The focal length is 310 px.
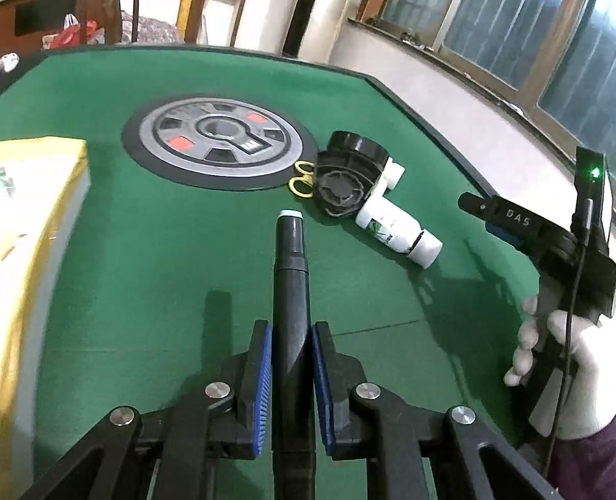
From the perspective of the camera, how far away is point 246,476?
128 mm

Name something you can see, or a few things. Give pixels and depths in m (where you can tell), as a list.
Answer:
- black marker (291, 304): 0.120 m
- green table (141, 254): 0.197 m
- white bottle (396, 228): 0.260 m
- yellow-edged box (9, 304)
- grey round disc (218, 142): 0.317 m

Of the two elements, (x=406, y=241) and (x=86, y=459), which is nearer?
(x=86, y=459)

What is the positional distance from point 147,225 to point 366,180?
0.627 feet

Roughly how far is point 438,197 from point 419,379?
26.8 cm

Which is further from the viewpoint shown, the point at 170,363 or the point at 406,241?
the point at 406,241

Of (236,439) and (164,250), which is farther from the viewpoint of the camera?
(164,250)

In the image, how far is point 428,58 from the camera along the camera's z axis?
4.182ft

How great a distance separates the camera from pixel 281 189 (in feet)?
0.963

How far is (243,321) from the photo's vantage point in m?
0.191

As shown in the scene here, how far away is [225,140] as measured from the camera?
32.4 centimetres

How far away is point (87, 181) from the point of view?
208mm

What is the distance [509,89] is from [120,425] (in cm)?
148.1

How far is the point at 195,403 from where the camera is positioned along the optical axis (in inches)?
2.76

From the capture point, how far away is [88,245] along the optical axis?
0.605 feet

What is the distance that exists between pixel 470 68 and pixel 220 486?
1.626 metres

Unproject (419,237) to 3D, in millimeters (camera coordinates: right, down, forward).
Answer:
(98, -10, 263)

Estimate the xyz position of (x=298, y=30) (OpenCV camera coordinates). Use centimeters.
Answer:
(-4.0, -137.0, 160.1)
